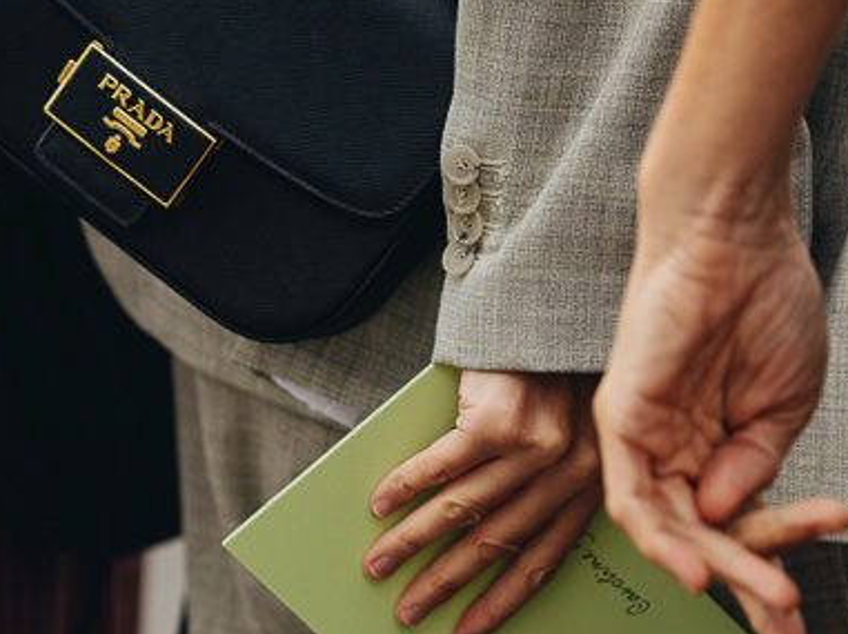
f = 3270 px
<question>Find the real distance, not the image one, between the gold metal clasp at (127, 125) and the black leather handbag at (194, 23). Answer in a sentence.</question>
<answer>A string stretched from the gold metal clasp at (127, 125) to the black leather handbag at (194, 23) would measure 0.040 m.</answer>
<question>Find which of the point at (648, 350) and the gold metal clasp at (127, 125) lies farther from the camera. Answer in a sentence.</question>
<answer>In terms of distance to the camera, between the point at (648, 350) and the gold metal clasp at (127, 125) the larger belongs to the gold metal clasp at (127, 125).</answer>
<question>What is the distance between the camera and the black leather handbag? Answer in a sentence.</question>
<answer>The range from the camera to the black leather handbag is 1.066 m.</answer>
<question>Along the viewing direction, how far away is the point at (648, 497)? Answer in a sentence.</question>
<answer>The camera depth at the point at (648, 497) is 0.880 m.</answer>
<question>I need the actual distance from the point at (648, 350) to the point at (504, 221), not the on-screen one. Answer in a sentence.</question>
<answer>The segment joining the point at (648, 350) and the point at (504, 221) has a length of 0.143 m.</answer>
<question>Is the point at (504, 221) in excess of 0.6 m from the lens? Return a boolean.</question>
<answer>true</answer>
